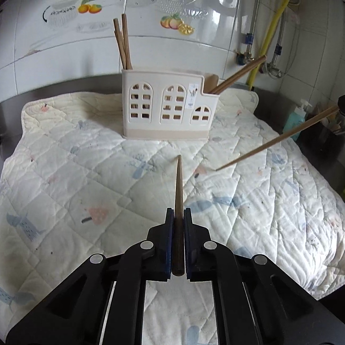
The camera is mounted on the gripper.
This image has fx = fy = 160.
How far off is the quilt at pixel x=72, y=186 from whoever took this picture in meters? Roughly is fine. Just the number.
0.22
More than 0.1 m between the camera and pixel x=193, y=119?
Yes.
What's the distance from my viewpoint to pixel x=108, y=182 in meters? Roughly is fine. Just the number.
0.23
